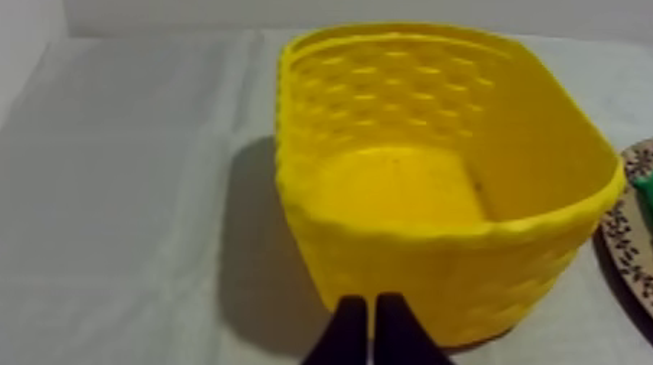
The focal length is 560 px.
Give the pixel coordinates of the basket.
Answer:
[304,114]

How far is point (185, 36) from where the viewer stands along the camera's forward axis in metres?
0.667

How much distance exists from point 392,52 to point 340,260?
224 millimetres

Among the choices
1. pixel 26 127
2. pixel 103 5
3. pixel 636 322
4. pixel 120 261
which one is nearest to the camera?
pixel 636 322

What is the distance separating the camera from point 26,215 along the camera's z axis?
41.4 cm

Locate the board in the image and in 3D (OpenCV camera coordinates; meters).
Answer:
(637, 273), at (0.221, 0.064, 0.350)

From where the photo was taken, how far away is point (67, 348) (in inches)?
12.48

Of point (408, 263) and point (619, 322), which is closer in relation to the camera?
point (408, 263)

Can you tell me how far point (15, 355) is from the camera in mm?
310

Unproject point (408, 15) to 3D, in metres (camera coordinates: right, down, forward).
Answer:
(0.100, -0.210, 0.673)

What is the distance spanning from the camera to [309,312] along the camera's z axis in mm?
344

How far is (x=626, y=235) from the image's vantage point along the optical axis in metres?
0.381

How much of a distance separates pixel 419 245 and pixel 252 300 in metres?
0.148

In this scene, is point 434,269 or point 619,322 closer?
point 434,269

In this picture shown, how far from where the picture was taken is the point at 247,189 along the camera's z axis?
439mm

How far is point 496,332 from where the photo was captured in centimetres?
31.5

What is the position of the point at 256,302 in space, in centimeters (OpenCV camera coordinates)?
(-4.5, 7.6, 35.0)

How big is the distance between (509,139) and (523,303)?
0.519 feet

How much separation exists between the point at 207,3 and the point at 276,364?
0.493 m
